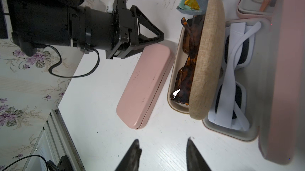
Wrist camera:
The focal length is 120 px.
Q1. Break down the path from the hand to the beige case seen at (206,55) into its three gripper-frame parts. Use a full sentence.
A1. Along the gripper's own axes, the beige case seen at (206,55) is offset from the fingertips by 2.2 inches right, 1.9 inches up and 2.9 inches forward.

